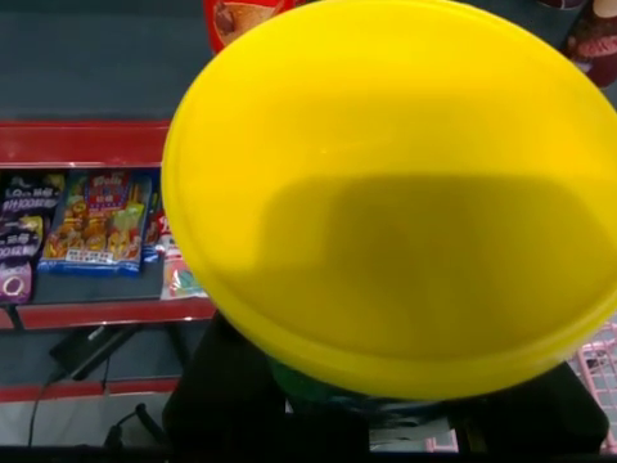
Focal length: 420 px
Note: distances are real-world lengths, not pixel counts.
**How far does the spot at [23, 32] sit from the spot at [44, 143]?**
13.5 cm

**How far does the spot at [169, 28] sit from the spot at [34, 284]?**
52.4 cm

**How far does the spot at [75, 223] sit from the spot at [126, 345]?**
45.0 cm

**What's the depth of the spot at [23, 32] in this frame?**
40.6 cm

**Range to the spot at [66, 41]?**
40.0 cm

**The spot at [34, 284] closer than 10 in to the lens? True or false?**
false

